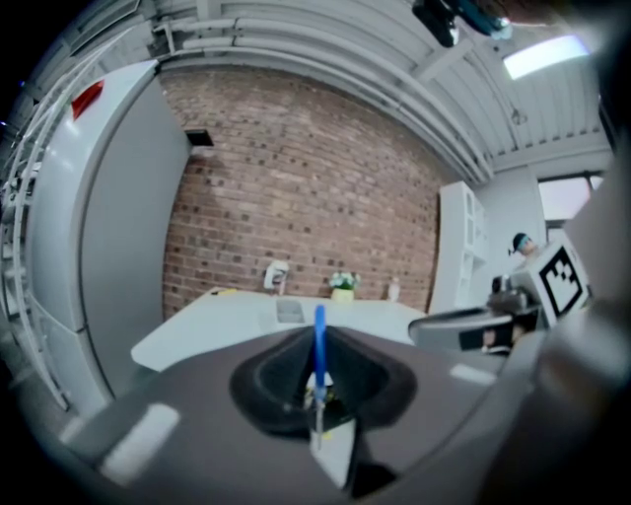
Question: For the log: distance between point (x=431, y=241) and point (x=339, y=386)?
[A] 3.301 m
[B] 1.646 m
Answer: B

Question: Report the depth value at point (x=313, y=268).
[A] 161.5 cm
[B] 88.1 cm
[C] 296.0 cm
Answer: B

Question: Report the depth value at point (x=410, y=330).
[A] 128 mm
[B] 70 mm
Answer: A

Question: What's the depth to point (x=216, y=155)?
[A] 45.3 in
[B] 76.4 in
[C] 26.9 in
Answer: C

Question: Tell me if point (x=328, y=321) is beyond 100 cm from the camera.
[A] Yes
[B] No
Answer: B

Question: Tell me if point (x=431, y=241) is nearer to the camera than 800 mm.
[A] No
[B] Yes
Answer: A

